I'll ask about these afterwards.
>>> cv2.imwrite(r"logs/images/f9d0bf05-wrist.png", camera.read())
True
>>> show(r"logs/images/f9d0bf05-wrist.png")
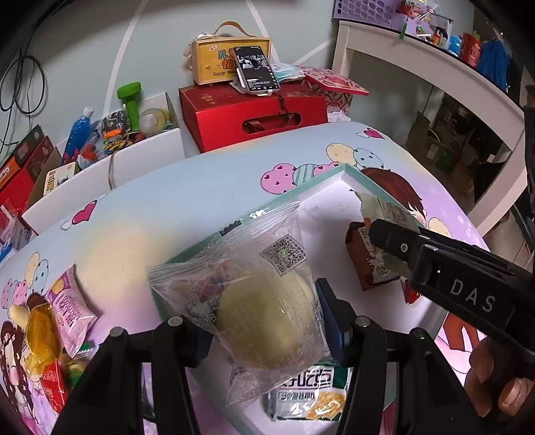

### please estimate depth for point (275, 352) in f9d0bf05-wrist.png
8.8 centimetres

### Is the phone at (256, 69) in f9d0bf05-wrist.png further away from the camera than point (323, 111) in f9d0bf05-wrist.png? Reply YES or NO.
NO

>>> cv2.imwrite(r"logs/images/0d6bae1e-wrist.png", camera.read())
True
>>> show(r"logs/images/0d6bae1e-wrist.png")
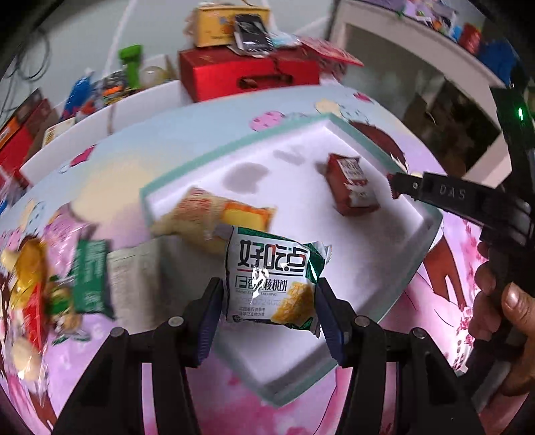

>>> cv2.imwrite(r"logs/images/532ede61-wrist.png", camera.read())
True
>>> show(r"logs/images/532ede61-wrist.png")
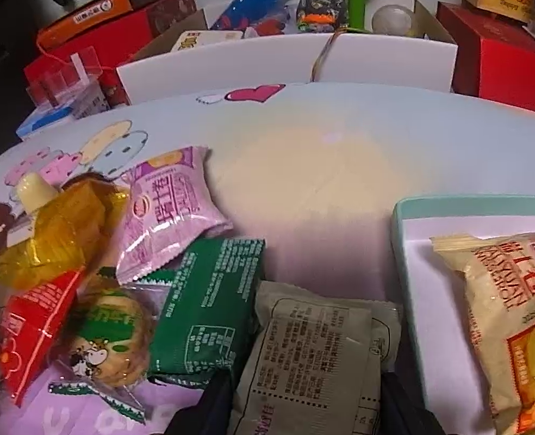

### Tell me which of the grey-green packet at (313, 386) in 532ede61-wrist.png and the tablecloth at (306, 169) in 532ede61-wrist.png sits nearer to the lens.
the grey-green packet

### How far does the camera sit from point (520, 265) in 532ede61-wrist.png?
10.8 centimetres

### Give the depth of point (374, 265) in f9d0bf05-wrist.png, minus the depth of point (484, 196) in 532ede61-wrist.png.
3.1 centimetres

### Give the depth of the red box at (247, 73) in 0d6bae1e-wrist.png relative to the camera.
36.1 centimetres

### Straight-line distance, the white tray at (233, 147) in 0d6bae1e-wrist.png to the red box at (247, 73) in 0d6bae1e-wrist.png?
28.7 centimetres

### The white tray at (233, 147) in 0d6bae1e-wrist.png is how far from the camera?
22.4 centimetres

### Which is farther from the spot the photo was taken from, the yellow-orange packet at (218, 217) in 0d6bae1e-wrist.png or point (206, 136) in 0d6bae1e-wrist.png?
point (206, 136) in 0d6bae1e-wrist.png

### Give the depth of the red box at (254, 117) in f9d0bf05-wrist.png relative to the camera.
39.1 centimetres

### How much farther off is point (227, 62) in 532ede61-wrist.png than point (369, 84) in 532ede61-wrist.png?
5.3 centimetres

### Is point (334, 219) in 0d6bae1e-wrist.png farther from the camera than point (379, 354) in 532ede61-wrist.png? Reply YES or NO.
YES

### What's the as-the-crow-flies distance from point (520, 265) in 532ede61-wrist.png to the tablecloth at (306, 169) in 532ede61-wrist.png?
14.7 centimetres

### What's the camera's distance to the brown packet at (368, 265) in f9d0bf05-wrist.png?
18.4 centimetres

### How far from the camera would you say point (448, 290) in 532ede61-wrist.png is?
14.5 centimetres

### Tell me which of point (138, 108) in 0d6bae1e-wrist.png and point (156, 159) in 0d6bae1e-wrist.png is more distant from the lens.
point (138, 108) in 0d6bae1e-wrist.png

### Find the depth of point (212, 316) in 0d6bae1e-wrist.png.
9.1 centimetres

